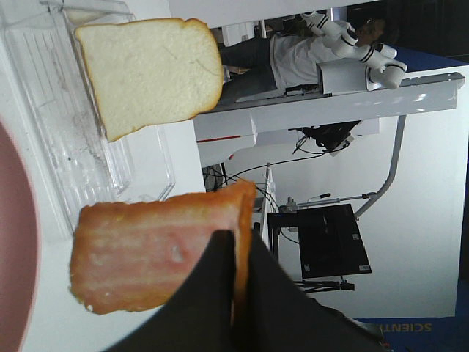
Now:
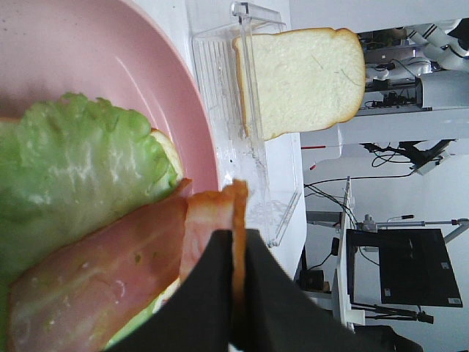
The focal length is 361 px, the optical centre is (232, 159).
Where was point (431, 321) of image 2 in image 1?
[352, 288]
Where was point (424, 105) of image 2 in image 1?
[325, 92]
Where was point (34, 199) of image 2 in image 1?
out of view
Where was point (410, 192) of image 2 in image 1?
[325, 173]
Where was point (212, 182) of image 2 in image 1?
[22, 184]
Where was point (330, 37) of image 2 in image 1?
[179, 27]
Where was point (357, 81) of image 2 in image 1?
[214, 71]
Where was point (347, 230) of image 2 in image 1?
[268, 214]
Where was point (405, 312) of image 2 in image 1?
[330, 283]
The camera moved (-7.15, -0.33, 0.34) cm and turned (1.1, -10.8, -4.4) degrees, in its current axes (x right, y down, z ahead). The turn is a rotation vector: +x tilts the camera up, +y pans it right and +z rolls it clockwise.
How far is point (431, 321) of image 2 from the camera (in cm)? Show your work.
Match in image 1: (352, 288)
Lens distortion: small
With the camera's turn undone = (352, 288) rotated by (-1.1, 10.8, 4.4) degrees = (423, 320)
Parallax in x = 423 - 431 = -8 px, too small to triangulate
Estimated depth ≈ 382.6 cm
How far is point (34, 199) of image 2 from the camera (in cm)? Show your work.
Match in image 1: out of view, so can't triangulate
Estimated depth ≈ 11.3 cm
